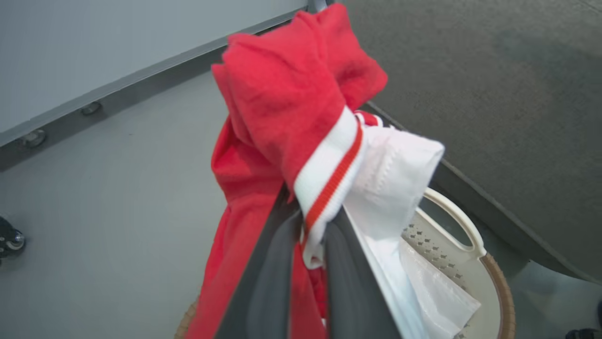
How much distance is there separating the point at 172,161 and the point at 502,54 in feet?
1.591

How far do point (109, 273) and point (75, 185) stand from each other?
171 mm

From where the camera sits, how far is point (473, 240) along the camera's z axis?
0.235 m

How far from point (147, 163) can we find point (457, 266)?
1.615ft

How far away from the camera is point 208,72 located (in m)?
0.535

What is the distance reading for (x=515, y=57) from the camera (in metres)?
0.215

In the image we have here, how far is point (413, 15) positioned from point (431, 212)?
318mm

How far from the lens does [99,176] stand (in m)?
0.380

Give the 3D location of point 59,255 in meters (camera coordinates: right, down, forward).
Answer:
(-0.357, 0.138, 0.314)

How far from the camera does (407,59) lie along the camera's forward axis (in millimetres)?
289

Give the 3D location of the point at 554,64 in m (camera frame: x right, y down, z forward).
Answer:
(0.233, -0.090, 0.198)

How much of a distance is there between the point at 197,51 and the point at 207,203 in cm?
31.5

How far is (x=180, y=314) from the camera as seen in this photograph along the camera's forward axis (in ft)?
0.981

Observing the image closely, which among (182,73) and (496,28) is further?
(182,73)

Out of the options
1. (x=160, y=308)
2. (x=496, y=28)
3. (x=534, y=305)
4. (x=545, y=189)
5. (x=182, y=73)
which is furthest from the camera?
(x=182, y=73)

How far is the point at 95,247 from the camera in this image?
0.326 m

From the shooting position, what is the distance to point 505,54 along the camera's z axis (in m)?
0.219

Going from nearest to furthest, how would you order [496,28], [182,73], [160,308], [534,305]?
1. [496,28]
2. [160,308]
3. [534,305]
4. [182,73]

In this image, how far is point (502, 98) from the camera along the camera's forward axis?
23.7cm

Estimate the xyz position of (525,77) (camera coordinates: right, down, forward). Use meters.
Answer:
(0.221, -0.083, 0.216)

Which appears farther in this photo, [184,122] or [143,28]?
[184,122]

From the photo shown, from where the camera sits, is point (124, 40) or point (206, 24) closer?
point (124, 40)

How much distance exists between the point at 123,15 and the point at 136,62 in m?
0.079
